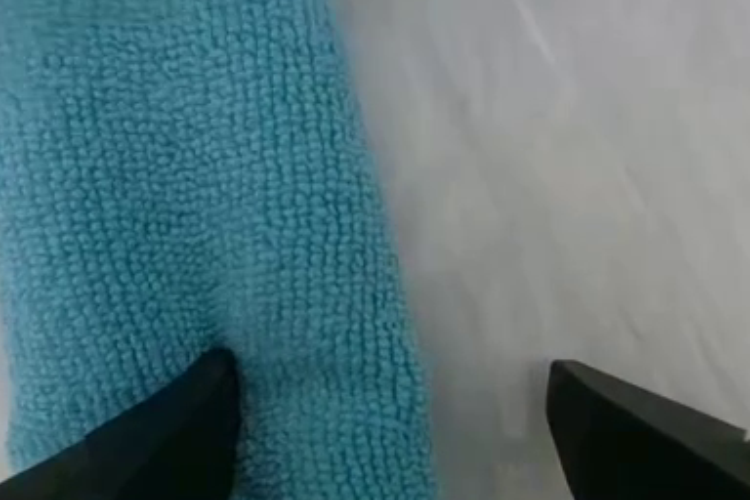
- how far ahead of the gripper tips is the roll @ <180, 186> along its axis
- Roughly 16 mm.
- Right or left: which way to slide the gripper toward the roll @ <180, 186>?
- Left!
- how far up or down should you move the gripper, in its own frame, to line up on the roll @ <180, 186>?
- Up 34 mm.
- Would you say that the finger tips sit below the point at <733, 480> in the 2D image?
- No.
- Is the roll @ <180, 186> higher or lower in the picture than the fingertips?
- Higher.
